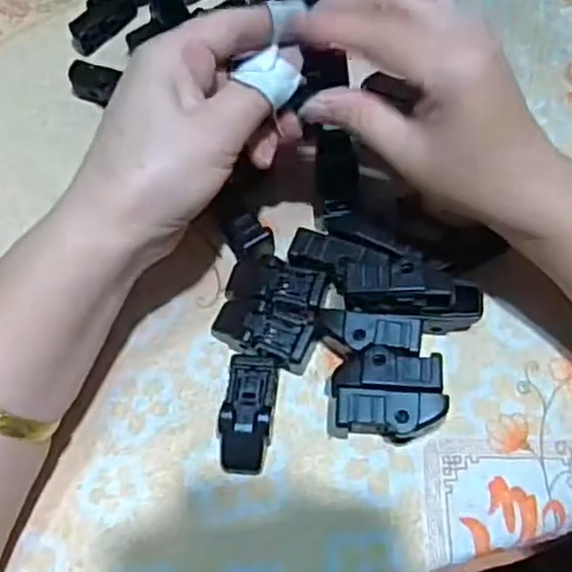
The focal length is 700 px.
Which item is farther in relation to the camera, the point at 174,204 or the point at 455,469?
the point at 455,469

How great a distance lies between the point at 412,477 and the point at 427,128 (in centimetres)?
15.1

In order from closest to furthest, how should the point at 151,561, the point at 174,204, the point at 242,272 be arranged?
1. the point at 174,204
2. the point at 151,561
3. the point at 242,272

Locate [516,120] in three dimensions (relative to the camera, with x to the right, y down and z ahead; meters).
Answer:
(0.095, -0.068, 0.276)

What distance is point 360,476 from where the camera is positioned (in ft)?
1.014

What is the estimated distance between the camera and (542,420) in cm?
31.3

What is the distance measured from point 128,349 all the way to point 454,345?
0.516ft

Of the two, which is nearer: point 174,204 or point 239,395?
point 174,204

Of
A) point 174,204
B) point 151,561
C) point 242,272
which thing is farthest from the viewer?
point 242,272

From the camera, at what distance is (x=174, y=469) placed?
31.7 cm

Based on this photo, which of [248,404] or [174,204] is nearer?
[174,204]

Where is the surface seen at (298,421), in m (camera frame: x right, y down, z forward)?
(0.006, 0.061, 0.323)

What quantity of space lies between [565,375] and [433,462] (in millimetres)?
77

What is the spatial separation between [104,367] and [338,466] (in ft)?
0.396

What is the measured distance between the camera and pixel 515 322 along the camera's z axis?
339mm

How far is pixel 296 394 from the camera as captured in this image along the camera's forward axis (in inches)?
12.92

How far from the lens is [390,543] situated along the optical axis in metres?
0.295

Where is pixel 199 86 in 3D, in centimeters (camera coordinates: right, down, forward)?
(-3.4, -7.9, 27.4)

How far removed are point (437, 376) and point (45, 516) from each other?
177mm

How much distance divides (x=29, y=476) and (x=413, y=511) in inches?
6.16

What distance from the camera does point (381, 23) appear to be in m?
0.265

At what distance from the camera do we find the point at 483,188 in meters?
0.275

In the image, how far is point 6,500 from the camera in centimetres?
28.2
